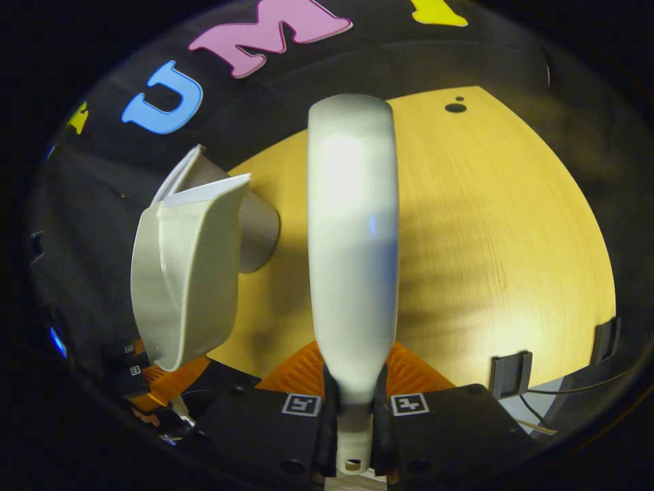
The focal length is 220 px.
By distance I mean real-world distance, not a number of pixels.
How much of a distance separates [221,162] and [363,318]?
915 mm

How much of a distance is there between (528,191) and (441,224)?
0.182 metres

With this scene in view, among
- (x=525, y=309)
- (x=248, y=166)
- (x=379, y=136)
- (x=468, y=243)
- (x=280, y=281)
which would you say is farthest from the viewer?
(x=248, y=166)

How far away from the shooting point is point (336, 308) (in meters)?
0.084

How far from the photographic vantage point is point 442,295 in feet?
0.855

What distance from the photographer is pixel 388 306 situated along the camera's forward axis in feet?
0.280

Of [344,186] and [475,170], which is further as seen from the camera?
[475,170]

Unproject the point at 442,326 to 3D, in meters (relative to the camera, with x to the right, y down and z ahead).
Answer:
(0.152, 0.124, 0.242)

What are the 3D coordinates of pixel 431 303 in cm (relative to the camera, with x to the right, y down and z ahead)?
(14.2, 9.1, 26.4)

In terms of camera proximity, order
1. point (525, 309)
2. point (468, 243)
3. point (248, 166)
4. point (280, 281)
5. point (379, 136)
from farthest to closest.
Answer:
point (248, 166) > point (280, 281) > point (468, 243) > point (525, 309) > point (379, 136)

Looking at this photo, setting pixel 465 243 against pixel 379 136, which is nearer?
pixel 379 136

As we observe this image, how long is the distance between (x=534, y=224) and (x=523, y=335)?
191 mm

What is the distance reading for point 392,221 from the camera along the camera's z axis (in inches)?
3.25

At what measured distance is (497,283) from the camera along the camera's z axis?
0.223 metres

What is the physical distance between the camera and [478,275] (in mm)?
242

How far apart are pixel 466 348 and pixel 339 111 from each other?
312 millimetres

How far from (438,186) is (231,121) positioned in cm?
67.2

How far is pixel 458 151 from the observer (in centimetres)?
33.0

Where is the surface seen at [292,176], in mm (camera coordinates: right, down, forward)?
(-95, -207, 553)

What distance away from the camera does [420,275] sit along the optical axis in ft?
0.946

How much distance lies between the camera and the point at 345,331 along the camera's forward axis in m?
0.083

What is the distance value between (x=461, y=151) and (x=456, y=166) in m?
0.054

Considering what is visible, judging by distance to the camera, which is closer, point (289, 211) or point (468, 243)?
point (468, 243)
